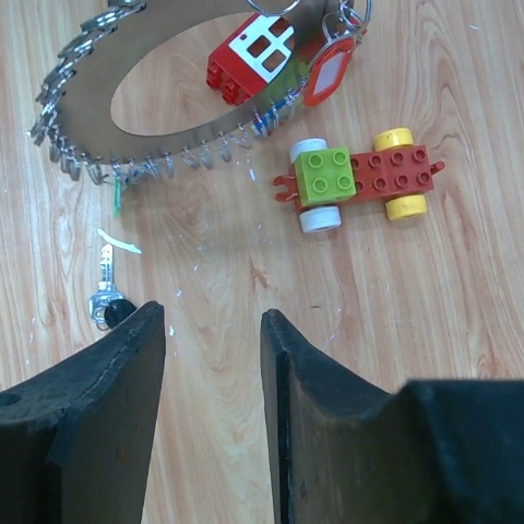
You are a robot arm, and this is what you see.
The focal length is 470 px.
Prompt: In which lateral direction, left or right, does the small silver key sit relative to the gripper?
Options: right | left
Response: left

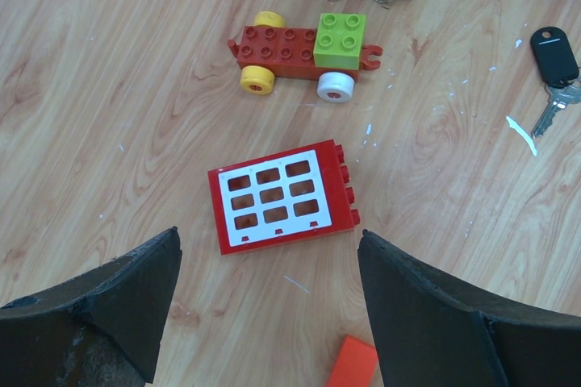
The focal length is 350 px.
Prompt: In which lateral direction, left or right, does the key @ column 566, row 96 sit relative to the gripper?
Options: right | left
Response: right

